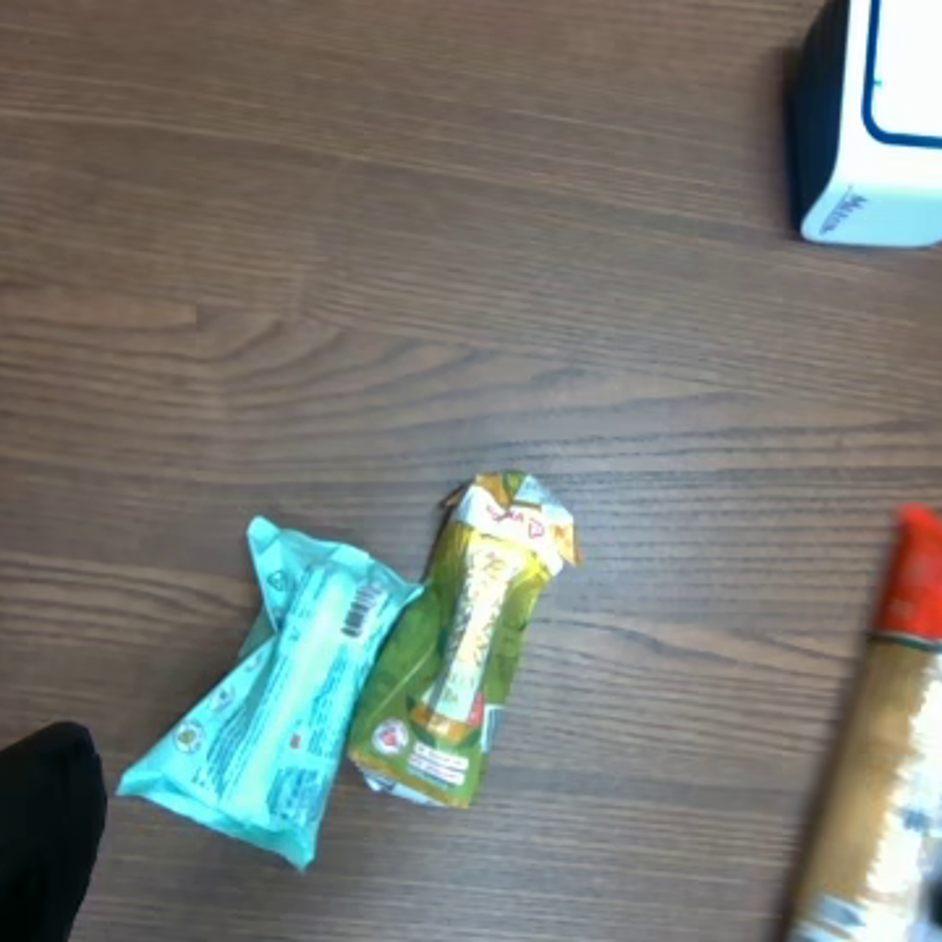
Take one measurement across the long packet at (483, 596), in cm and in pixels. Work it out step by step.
Actual span: about 14.4 cm
Opposite edges: (395, 795), (535, 482)
Apparent span = sqrt((535 - 395)^2 + (795 - 482)^2) = 343 px
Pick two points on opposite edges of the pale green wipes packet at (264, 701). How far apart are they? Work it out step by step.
Actual span: about 12.2 cm
Opposite edges: (213, 827), (331, 541)
Apparent span = sqrt((331 - 213)^2 + (827 - 541)^2) = 309 px
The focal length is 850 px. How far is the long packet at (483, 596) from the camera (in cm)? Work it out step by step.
Distance from the camera = focal length * actual span / apparent span = 850 * 14.4 / 343 = 35.7 cm
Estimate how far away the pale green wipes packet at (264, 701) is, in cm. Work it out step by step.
Distance from the camera = focal length * actual span / apparent span = 850 * 12.2 / 309 = 33.6 cm
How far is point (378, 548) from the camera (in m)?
0.39
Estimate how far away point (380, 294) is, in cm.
41.5
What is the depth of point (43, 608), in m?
0.36
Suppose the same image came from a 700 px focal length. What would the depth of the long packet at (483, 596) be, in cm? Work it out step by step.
Distance from the camera = focal length * actual span / apparent span = 700 * 14.4 / 343 = 29.4 cm
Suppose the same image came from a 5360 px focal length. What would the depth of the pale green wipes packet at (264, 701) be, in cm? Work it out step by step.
Distance from the camera = focal length * actual span / apparent span = 5360 * 12.2 / 309 = 211.6 cm
